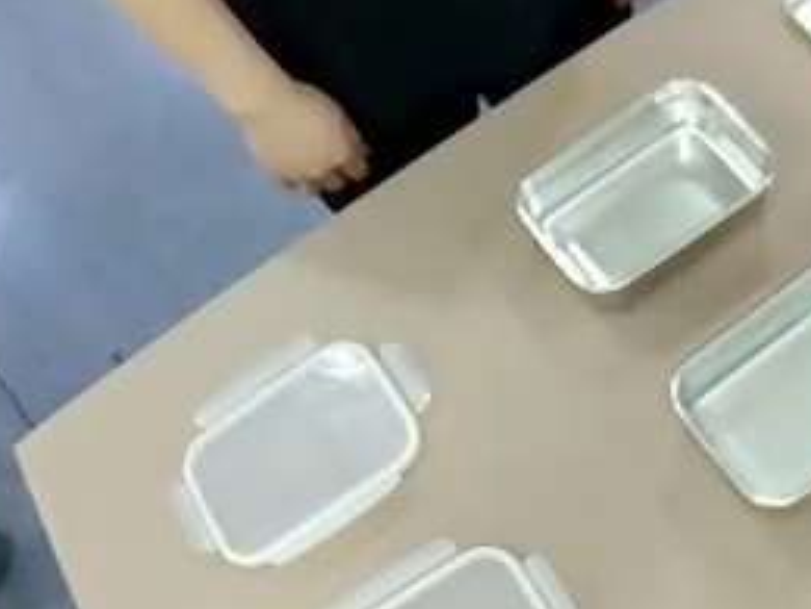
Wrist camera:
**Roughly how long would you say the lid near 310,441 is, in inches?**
8.8 inches

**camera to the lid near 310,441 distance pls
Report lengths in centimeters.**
91.2 centimeters

